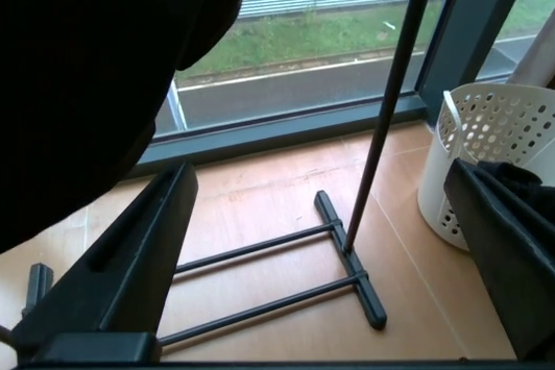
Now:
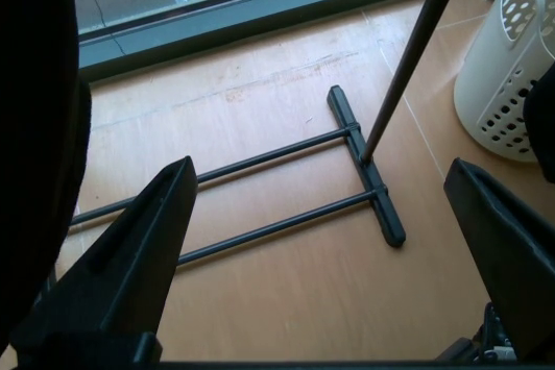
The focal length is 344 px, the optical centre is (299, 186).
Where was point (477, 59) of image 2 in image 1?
[429, 170]
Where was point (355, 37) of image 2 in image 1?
[336, 157]
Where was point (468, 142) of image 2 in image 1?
[434, 237]
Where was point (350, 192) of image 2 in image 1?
[335, 277]
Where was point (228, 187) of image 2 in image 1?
[226, 271]
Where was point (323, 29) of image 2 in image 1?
[311, 151]
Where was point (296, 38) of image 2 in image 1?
[289, 156]
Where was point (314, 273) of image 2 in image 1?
[303, 353]
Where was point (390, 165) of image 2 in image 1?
[369, 254]
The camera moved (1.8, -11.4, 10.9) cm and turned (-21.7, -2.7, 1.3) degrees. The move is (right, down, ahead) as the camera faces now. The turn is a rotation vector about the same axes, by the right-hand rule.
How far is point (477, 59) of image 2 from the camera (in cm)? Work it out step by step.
Match in image 1: (429, 170)
Lens distortion: small
With the camera's turn undone = (429, 170) rotated by (21.7, 2.7, -1.3) degrees = (460, 25)
Shift in y = 25 - 59 = -34 px
Pixels from centre = 25 - 186 = -161 px
Depth = (focal length · move down - pixels from centre · move ahead) / shift = (344 · (-11.4) - (-161) · 10.9) / (-34) = (-3921.6 - (-1754.9)) / (-34) = -2166.7 / (-34) = 63.7 cm
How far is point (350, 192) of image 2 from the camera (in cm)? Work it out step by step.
Match in image 1: (335, 277)
Lens distortion: small
With the camera's turn undone = (335, 277) rotated by (21.7, 2.7, -1.3) degrees = (351, 144)
Shift in y = 144 - 192 = -48 px
Pixels from centre = 144 - 186 = -42 px
Depth = (focal length · move down - pixels from centre · move ahead) / shift = (344 · (-11.4) - (-42) · 10.9) / (-48) = (-3921.6 - (-457.8)) / (-48) = -3463.8 / (-48) = 72.2 cm
